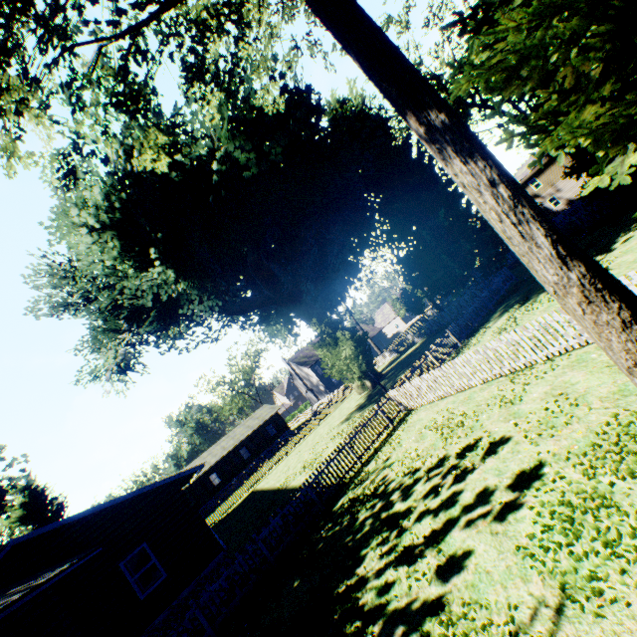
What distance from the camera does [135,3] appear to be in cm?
600

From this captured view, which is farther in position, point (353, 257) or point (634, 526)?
point (353, 257)

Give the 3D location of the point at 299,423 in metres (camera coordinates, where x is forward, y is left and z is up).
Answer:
(60.94, 3.71, -20.09)

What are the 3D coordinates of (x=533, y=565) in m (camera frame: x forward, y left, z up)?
(4.56, -3.09, -3.54)

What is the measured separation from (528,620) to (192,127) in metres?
23.2

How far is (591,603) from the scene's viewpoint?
3740 millimetres

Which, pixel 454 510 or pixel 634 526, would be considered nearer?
pixel 634 526

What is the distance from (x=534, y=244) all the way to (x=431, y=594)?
5991mm

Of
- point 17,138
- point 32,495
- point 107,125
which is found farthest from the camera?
point 32,495

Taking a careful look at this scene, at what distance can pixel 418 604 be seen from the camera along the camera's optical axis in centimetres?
550

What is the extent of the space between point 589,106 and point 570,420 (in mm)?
8024

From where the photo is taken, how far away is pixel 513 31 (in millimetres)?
6734

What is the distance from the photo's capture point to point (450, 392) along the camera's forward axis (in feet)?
44.8

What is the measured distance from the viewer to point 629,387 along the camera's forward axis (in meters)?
6.29

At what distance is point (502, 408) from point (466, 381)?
302 cm

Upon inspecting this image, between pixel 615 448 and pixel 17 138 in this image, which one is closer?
pixel 615 448

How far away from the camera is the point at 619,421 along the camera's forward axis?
5.71 meters

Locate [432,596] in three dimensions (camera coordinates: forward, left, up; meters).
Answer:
(5.44, -1.95, -4.75)

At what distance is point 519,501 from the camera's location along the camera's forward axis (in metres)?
5.85

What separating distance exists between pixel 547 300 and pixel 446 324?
1846 centimetres

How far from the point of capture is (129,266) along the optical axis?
2222 cm

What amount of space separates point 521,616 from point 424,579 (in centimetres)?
208

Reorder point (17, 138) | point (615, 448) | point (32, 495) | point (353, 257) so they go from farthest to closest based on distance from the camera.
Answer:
1. point (353, 257)
2. point (32, 495)
3. point (17, 138)
4. point (615, 448)
